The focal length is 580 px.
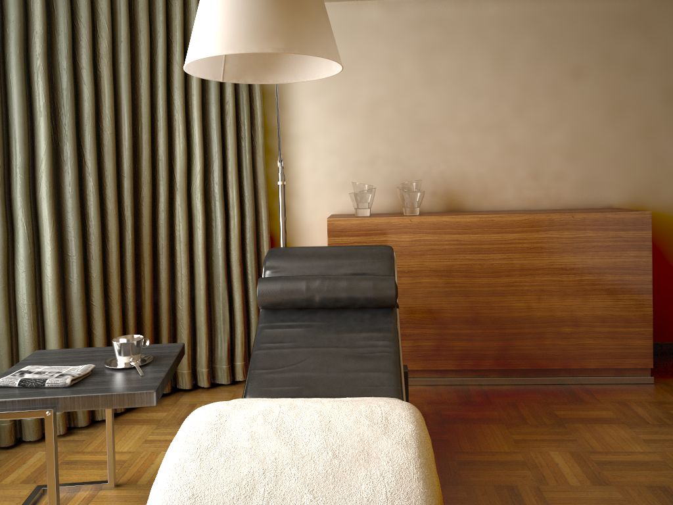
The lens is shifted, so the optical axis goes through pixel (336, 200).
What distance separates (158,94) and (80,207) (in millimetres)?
677

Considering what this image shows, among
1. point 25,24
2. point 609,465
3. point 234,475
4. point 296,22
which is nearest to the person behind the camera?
point 234,475

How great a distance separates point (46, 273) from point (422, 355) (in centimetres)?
187

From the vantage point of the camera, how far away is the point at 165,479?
4.11 feet

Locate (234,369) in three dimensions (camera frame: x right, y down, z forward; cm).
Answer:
(-55, 92, 317)

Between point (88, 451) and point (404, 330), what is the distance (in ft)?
5.17

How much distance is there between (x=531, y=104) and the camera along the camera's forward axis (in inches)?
135

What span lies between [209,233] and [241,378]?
31.7 inches

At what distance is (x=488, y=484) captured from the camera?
2.06 metres

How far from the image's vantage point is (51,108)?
260 centimetres

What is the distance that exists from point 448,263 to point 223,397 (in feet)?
4.43

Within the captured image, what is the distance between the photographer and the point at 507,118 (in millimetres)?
3437

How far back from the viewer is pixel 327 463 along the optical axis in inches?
49.9

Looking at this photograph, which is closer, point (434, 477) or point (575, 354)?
point (434, 477)

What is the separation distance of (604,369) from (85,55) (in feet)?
9.86

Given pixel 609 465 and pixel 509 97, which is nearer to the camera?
pixel 609 465

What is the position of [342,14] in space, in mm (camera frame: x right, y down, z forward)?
(37, -1109, 3472)

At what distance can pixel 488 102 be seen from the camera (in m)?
3.44

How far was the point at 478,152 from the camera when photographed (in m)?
3.45

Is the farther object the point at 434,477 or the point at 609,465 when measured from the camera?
the point at 609,465

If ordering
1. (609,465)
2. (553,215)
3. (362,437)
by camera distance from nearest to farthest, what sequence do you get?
(362,437)
(609,465)
(553,215)

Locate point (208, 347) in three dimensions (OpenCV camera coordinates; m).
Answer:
(-0.68, 0.78, 3.08)

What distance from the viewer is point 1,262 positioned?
7.93 feet
